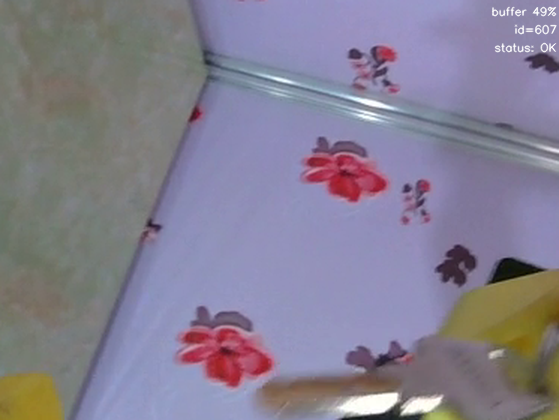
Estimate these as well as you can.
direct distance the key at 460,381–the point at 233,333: 25.1 inches
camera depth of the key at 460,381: 4.7 inches
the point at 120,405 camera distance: 28.2 inches
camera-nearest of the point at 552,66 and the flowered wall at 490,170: the point at 552,66
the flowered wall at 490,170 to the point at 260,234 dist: 13.0 inches
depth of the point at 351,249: 30.2 inches
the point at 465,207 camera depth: 30.7 inches
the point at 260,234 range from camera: 30.6 inches
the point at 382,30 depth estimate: 26.5 inches
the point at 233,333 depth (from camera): 29.1 inches
